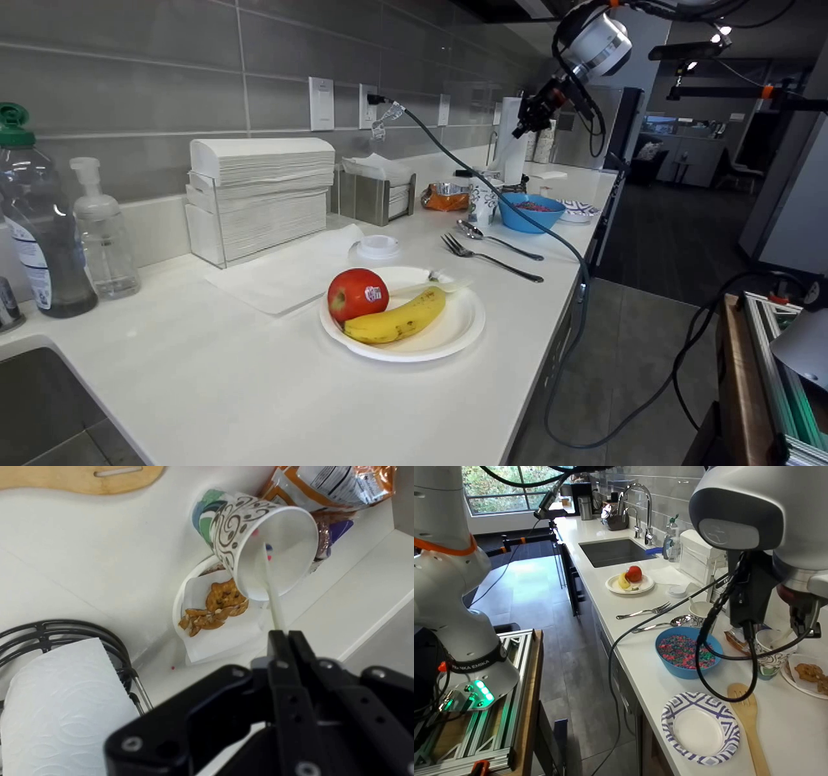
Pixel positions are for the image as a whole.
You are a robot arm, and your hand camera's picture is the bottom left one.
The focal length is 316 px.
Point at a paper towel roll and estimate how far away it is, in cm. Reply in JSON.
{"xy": [66, 707], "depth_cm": 25.6}
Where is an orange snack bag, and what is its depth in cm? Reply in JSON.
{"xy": [333, 485], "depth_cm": 32.4}
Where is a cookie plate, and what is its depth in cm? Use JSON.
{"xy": [179, 603], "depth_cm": 37.4}
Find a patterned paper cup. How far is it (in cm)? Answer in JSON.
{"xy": [230, 530], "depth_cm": 26.2}
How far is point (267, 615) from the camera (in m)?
0.477
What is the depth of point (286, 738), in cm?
7.8
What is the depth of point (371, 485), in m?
0.357
